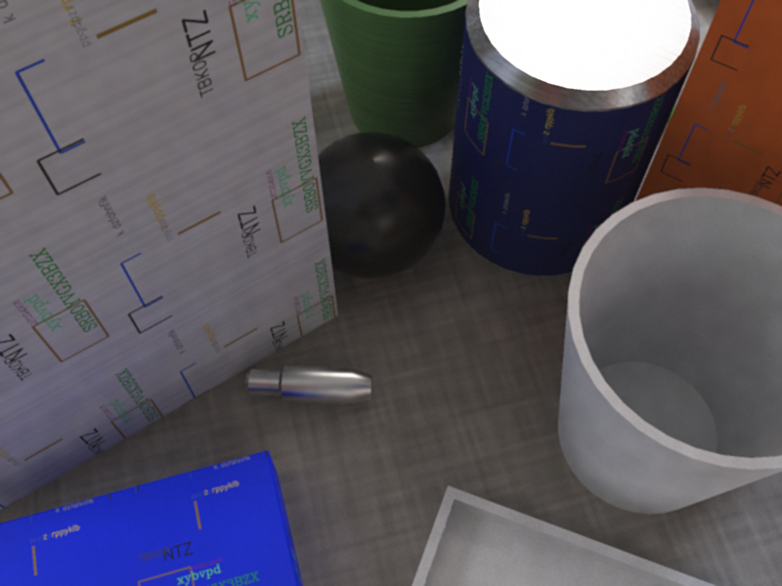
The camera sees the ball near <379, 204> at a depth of 30.9 cm.
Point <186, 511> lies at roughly 28.3 cm from the camera.
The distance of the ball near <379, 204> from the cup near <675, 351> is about 12.1 cm.
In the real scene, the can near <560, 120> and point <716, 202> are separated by 5.2 cm, point to point.
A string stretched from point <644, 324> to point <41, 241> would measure 20.3 cm.
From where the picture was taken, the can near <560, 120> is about 26.6 cm away.
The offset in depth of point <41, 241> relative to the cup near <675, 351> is -10.5 cm.
